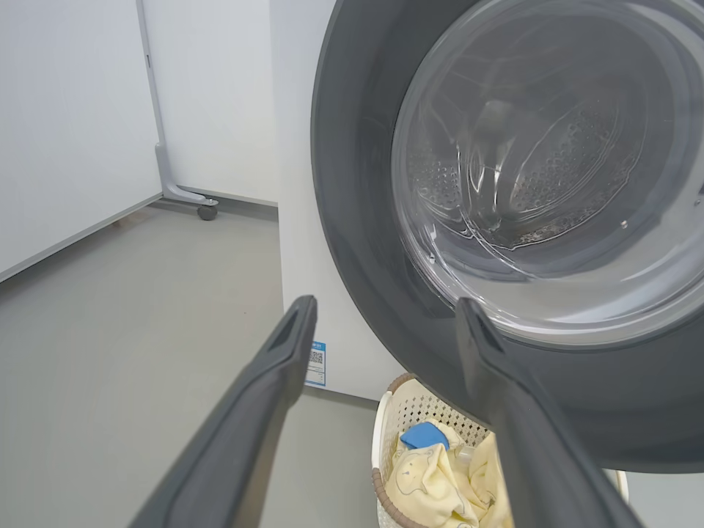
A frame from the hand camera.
From this vantage point, how far off is pixel <193, 118>?
=> 104.1 centimetres
From this vantage point, how far off is pixel <96, 63>?
=> 85.5 centimetres
From this vantage point, how far off is the white panel at <25, 109>?
=> 73.7 centimetres
From this vantage point, how far off is pixel <376, 119>?
=> 37.5 centimetres
From this vantage point, how far off is pixel <532, 33>?
=> 32.1 centimetres
From this vantage point, how far off is pixel <77, 325>?
=> 76.7 centimetres
Let me know the depth of pixel <488, 218>.
=> 45.3 centimetres
